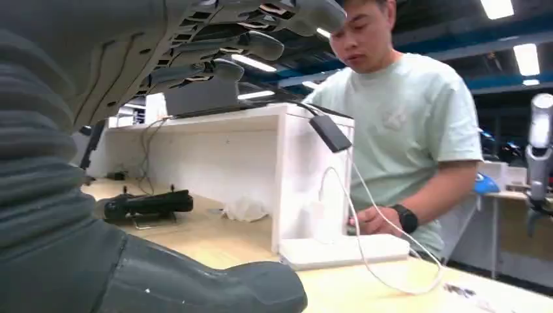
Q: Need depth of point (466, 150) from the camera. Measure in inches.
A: About 24.7 in
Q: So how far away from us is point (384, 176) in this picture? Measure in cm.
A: About 71.0 cm
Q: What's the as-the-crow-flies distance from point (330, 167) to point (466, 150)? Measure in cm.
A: About 35.0 cm
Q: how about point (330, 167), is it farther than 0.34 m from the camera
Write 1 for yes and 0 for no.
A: 1
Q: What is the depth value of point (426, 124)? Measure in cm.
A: About 67.0 cm
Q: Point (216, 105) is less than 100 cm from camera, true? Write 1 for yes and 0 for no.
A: 1
